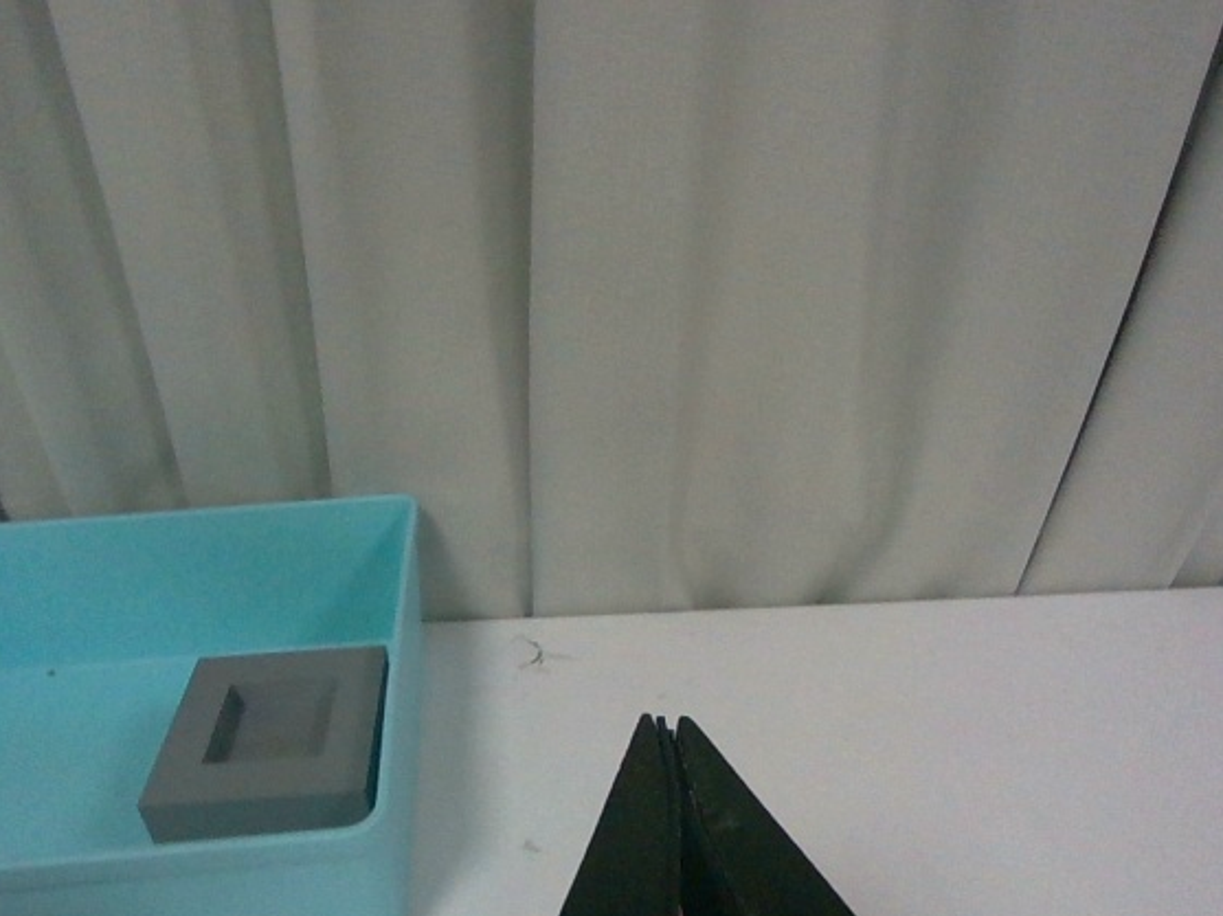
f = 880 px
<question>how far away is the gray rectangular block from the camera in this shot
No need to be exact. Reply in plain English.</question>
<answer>From the lens, the gray rectangular block is about 39 cm away.</answer>
